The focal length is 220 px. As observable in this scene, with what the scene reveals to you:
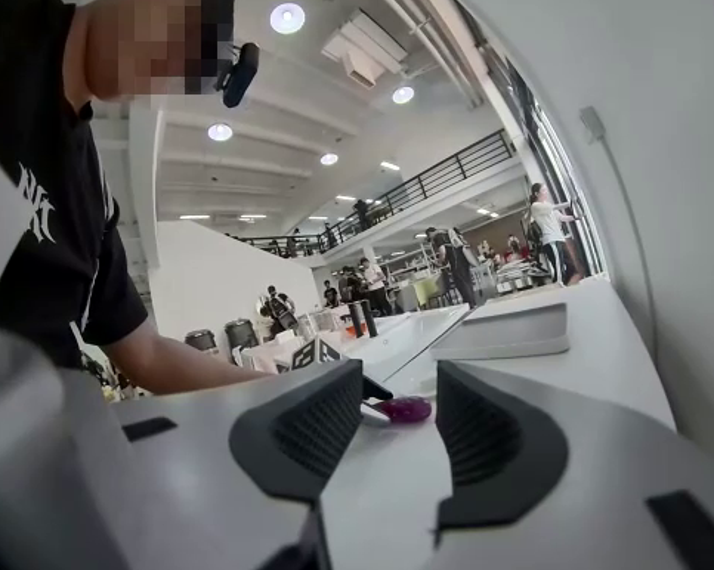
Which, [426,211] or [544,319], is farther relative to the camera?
[426,211]

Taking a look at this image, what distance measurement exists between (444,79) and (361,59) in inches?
69.50

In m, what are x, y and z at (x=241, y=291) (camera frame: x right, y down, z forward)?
(-2.338, 0.175, 4.438)

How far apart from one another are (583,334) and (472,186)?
453.6 cm

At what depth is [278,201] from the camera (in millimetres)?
6087

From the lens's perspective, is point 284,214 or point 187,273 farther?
point 284,214

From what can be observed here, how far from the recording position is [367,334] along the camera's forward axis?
3.729ft

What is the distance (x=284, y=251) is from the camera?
6114 millimetres

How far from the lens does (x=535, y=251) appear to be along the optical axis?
278.3cm

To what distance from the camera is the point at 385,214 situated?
5.338m

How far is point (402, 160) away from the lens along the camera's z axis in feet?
15.081

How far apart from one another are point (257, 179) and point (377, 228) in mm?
3318

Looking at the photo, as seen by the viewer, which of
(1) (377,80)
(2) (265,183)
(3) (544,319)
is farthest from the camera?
(2) (265,183)

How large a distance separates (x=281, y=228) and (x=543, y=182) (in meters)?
6.381

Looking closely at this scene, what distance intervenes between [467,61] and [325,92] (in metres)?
2.619

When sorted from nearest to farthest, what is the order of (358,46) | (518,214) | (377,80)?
(358,46)
(377,80)
(518,214)

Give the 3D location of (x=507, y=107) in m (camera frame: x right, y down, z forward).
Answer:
(2.403, -2.892, 2.420)

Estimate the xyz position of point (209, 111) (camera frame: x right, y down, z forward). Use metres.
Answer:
(-2.882, -3.018, 3.090)

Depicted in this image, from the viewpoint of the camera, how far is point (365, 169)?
4849 mm

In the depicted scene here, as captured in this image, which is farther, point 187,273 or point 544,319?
point 187,273

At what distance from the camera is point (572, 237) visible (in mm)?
2031

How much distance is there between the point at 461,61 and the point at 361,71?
1.780 m

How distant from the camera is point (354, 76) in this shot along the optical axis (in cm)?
262.7
